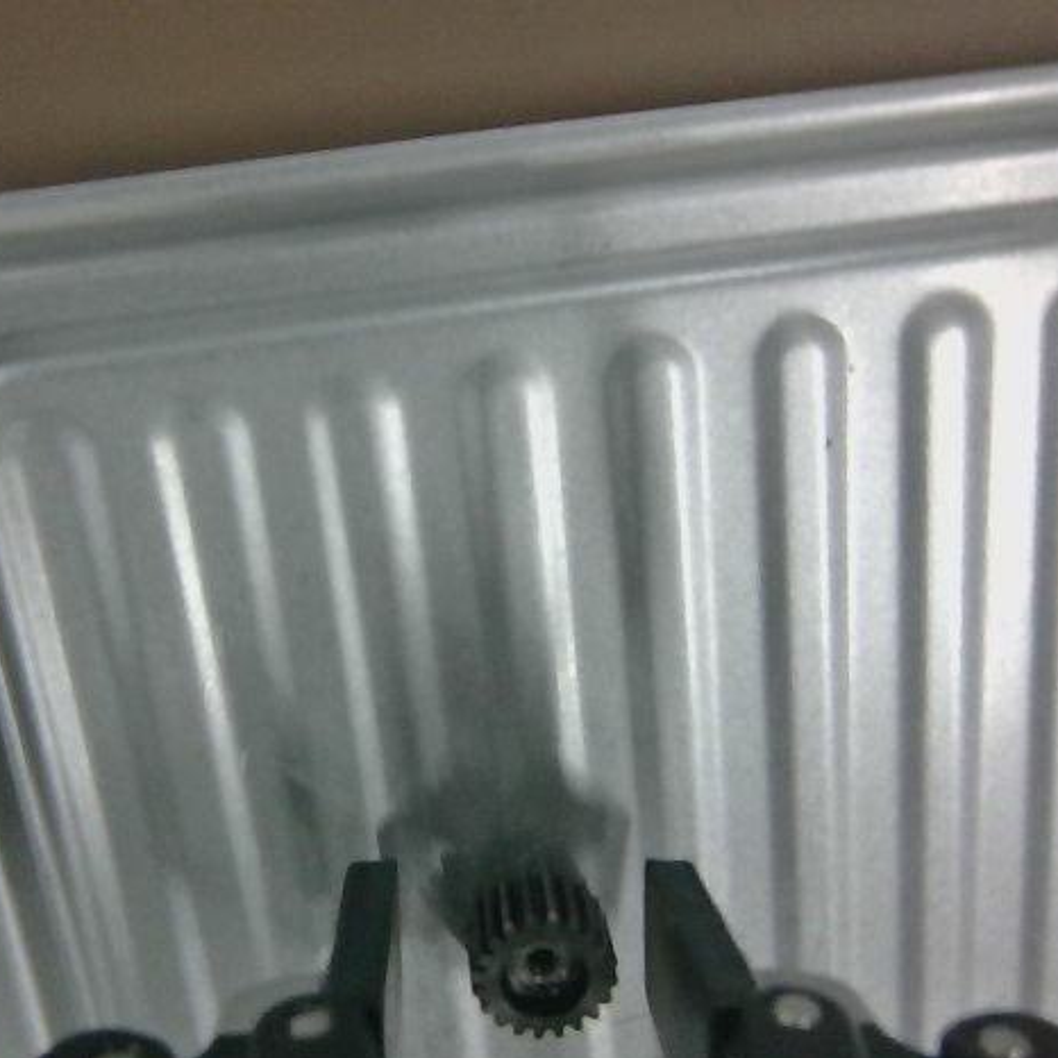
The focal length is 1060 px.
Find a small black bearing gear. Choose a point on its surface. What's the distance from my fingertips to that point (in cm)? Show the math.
Where the fingertips would meet: at (520, 925), depth ≈ 16.0 cm
Small black bearing gear: at (541, 954), depth ≈ 15.7 cm
Ahead = object depth - fingertip depth = 15.7 - 16.0 = -0.3 cm
Right of the fingertips ≈ 0.3 cm
Down from the fingertips ≈ 0.3 cm
Distance = √(ahead² + right² + down²) = √((-0.3)² + 0.3² + 0.3²) = 0.5 cm
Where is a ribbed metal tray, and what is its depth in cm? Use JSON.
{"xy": [689, 459], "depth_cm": 14.7}
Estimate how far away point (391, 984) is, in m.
0.13
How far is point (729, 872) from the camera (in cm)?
16.5
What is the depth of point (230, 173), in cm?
13.0
